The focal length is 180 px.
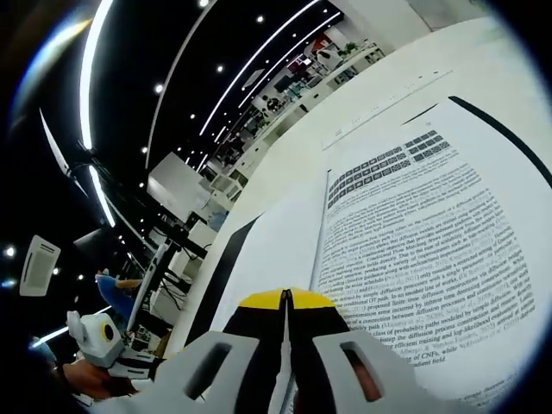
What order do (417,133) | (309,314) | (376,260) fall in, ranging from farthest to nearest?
1. (417,133)
2. (376,260)
3. (309,314)

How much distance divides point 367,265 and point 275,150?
2.384 feet

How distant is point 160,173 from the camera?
12.546 feet

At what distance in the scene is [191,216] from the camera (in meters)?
4.16

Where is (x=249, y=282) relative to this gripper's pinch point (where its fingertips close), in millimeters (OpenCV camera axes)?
(-44, 25, 82)

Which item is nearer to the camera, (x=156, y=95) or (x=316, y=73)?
(x=156, y=95)

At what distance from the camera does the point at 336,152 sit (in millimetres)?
264

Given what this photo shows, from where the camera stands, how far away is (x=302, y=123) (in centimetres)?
70.3

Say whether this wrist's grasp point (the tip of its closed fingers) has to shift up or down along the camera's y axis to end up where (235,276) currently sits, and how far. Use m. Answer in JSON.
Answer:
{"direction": "down", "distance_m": 0.035}

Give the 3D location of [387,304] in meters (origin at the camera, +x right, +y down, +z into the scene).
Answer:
(0.054, 0.048, 0.074)

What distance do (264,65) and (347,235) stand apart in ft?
21.12

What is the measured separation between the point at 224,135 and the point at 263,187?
5.35 m

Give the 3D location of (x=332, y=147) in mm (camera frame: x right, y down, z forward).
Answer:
(84, -108, 289)

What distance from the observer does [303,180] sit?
0.29 m

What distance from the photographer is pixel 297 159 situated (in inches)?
15.52

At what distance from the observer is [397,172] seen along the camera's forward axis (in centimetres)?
12.5

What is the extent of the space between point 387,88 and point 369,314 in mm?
395

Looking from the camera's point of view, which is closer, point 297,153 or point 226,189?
point 297,153

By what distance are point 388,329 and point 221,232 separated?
551 mm

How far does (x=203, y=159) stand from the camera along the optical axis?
16.246ft

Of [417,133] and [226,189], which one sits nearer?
[417,133]

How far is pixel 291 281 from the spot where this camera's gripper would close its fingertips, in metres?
0.03

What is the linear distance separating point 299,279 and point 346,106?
16.98 inches

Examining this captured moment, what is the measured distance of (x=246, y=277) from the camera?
22.6 centimetres

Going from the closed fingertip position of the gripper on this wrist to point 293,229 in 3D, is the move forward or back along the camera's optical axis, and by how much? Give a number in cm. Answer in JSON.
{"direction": "forward", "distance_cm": 7.9}

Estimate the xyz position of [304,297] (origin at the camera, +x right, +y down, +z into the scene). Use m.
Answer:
(0.012, 0.049, 0.095)

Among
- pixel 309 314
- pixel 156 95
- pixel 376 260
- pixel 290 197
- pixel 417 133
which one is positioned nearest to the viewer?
pixel 309 314
